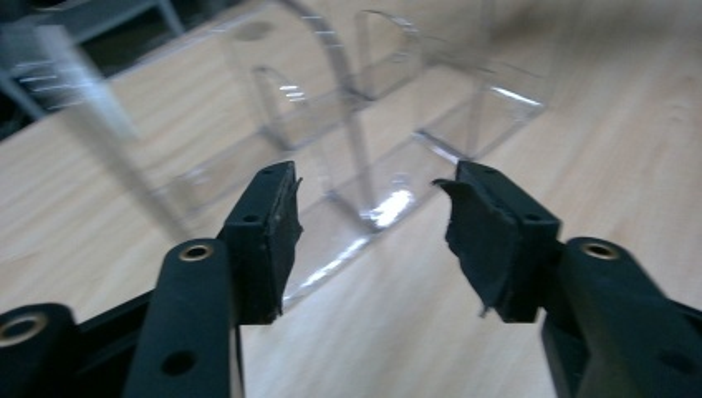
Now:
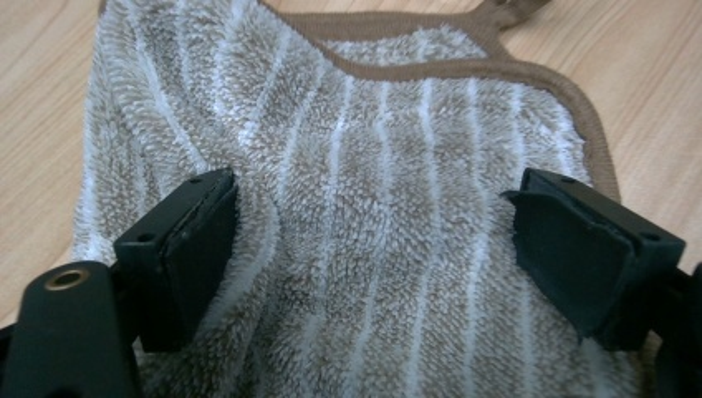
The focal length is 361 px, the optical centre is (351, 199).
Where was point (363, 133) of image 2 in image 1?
out of view
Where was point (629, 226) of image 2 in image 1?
on the gripper
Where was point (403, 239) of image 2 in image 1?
out of view
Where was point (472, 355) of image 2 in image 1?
out of view
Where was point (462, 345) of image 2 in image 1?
out of view
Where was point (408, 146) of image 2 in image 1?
out of view
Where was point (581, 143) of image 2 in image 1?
out of view
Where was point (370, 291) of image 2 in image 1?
out of view
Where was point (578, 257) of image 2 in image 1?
on the gripper
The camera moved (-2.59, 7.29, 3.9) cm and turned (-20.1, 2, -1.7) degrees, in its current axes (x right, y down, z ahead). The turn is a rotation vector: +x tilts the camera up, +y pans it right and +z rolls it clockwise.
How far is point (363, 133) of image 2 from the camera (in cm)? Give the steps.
Same point in image 1: out of view, so can't triangulate
Depth ~ 11.3 cm
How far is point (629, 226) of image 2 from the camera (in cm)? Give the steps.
Same point in image 1: it moves with the camera, so can't triangulate
Depth ~ 6.7 cm
